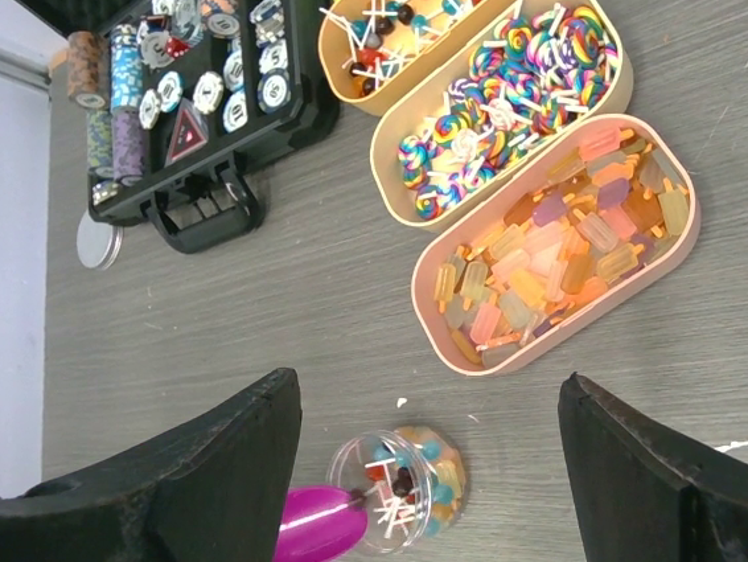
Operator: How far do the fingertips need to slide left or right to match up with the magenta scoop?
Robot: I'd say 0.071 m left.
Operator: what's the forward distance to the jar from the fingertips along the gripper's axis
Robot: 0.085 m in the pointing direction.
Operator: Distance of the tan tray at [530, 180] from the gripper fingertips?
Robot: That's about 0.261 m.
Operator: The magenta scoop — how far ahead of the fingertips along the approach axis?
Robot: 0.049 m more.
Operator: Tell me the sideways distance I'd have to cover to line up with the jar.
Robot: Roughly 0.022 m left.
